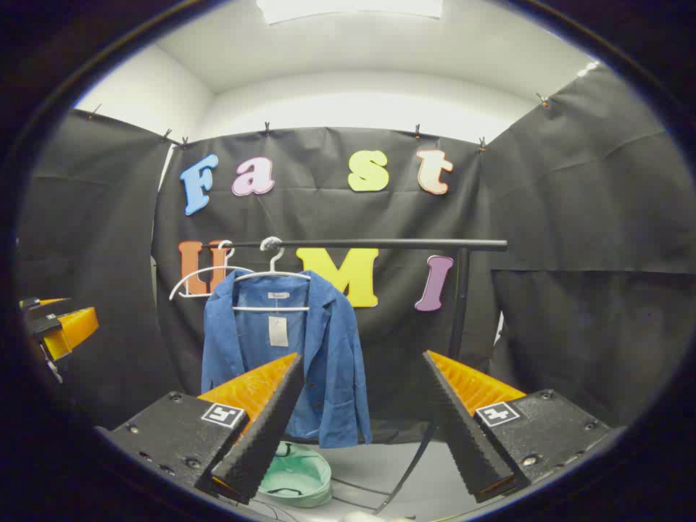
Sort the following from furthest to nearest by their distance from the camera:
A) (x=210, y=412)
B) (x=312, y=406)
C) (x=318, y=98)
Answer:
(x=318, y=98) → (x=312, y=406) → (x=210, y=412)

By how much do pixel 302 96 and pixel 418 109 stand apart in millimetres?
809

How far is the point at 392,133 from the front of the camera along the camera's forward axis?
1.068 meters

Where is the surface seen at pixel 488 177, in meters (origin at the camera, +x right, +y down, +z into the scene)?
(0.750, -0.517, 1.023)

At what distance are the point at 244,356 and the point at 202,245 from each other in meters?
0.640

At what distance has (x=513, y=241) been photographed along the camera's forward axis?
855 mm

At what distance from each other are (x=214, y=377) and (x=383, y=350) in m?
0.763

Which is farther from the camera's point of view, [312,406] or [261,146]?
[261,146]

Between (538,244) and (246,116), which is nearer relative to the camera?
(538,244)

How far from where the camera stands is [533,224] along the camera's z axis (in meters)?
0.733

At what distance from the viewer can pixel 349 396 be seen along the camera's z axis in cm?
57.6

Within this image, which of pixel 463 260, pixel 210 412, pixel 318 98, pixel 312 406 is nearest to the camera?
pixel 210 412

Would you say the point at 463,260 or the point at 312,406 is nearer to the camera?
the point at 463,260

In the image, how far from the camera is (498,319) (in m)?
0.985

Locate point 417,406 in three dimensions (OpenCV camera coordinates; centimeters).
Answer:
(37.9, 91.7, 102.0)

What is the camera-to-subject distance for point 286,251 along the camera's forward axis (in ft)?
3.229

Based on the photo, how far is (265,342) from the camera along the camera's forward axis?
0.573 metres

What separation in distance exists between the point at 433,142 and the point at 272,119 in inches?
38.41

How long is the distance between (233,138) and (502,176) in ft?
4.669

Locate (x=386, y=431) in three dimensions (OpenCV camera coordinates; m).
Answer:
(0.199, 1.090, 0.968)

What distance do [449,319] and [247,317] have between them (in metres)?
0.927

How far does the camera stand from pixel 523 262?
2.596ft

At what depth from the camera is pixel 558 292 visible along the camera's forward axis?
0.602 metres
